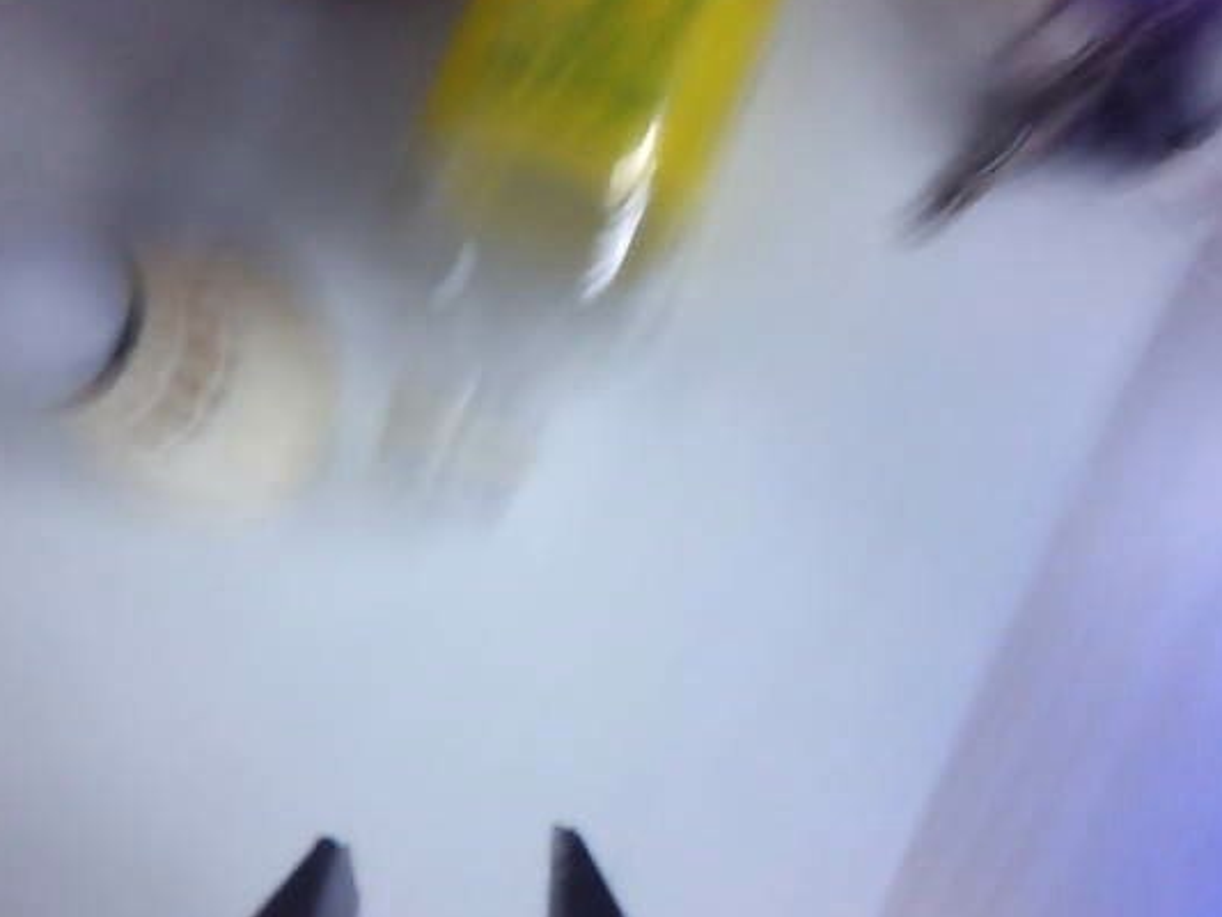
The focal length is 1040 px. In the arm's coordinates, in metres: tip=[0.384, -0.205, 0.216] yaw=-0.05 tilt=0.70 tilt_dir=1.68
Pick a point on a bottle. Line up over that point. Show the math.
Bottle: at (182, 363)
Going straight down, the gripper lands at: (591, 734)
Gap right in the picture ≈ -0.073 m
Gap up in the picture ≈ 0.068 m
Picture right, in the arm's axes = (cos(yaw), sin(yaw)) = (cos(-0.05), sin(-0.05)) = (0.999, -0.050)
Picture up, in the arm's axes = (-sin(yaw), cos(yaw)) = (0.050, 0.999)
Move = gap right × picture right + gap up × picture up = -0.073 × (0.999, -0.050) + 0.068 × (0.050, 0.999) = (-0.070, 0.072) m
Target = tip + move = (0.384, -0.205) + (-0.070, 0.072) = (0.314, -0.133) m
Distance to move = √((-0.070)² + 0.072²) = 0.100 m
Lined up before the move (within 0.02 m)? 0.100 ≥ 0.02, so no
